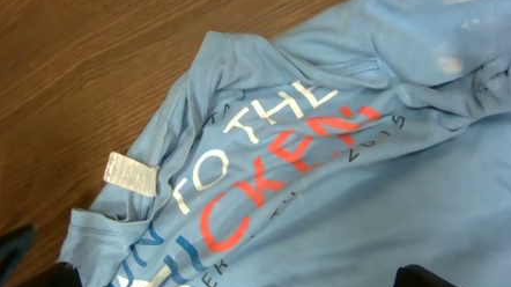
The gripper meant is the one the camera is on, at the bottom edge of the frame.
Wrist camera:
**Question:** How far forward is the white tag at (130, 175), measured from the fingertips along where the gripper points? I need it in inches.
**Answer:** 8 inches.

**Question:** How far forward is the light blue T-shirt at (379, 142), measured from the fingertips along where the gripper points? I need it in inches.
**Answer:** 7 inches.

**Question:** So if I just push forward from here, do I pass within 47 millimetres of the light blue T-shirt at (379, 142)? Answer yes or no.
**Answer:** No.

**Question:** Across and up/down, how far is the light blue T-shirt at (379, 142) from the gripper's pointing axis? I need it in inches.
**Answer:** 4 inches right / 2 inches down.

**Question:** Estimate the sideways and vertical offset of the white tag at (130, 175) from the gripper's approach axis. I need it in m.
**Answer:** 0.09 metres left / 0.08 metres down.

